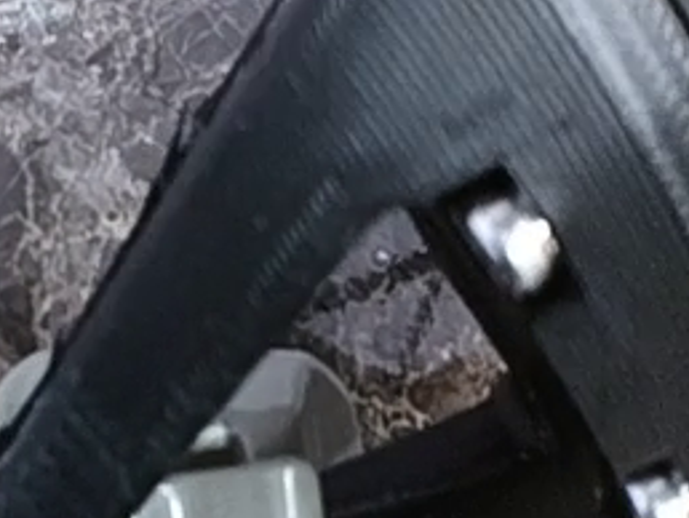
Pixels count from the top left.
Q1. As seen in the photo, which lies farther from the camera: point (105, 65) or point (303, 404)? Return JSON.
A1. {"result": "point (105, 65)"}

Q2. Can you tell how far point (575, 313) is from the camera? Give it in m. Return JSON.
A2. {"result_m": 0.050}

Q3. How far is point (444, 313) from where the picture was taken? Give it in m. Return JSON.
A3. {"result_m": 0.155}

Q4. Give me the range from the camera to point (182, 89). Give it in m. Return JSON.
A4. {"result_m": 0.162}

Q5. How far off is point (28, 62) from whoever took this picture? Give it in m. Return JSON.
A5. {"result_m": 0.155}

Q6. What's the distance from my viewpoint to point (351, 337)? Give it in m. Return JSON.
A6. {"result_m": 0.146}

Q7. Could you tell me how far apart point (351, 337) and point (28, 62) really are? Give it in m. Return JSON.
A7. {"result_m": 0.075}

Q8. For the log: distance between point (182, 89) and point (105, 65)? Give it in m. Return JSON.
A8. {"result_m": 0.015}

